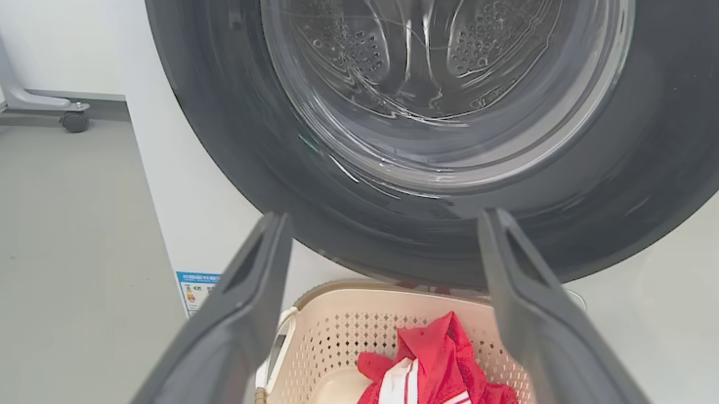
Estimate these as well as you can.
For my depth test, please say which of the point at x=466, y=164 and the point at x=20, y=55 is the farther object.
point at x=20, y=55
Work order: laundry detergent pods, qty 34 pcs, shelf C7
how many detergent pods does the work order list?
It lists 34 pcs.
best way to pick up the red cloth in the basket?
Pinch a raised fold of the cloth and lift slowly so it doesn't snag on the basket.
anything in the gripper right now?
No, there's nothing between the fingers.
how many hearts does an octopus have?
An octopus has three hearts.
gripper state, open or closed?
Open, fingers spread apart
